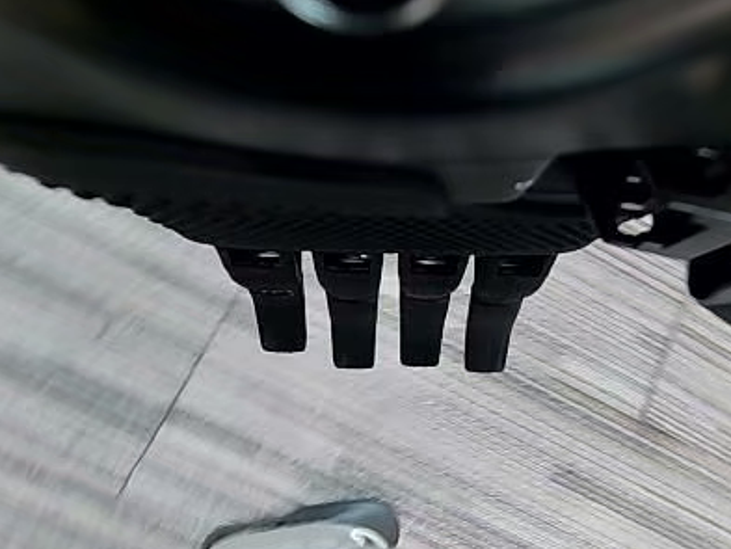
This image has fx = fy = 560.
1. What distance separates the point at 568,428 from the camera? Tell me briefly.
About 61.7cm.
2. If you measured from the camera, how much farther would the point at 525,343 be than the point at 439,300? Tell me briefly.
My estimate is 46.5cm.
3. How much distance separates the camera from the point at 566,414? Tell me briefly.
Around 62.1cm.
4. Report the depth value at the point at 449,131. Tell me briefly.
Around 6.3cm.
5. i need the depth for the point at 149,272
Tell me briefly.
60.5cm.
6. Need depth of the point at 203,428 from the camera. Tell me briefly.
Roughly 56.7cm from the viewpoint.
